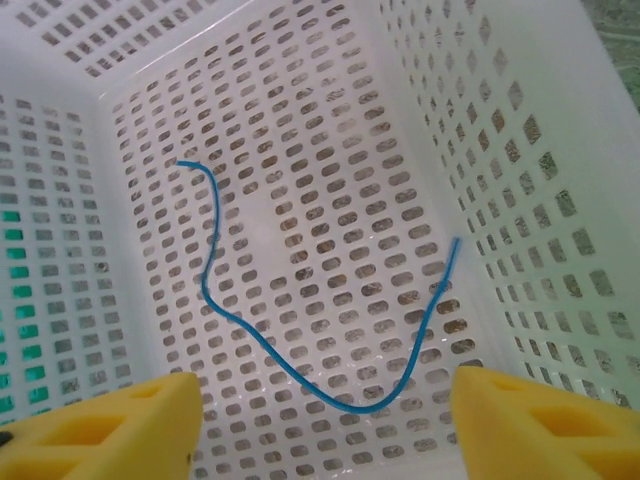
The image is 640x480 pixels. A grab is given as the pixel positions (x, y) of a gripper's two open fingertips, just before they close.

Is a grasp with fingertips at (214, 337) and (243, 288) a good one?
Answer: Yes

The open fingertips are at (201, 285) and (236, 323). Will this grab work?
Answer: No

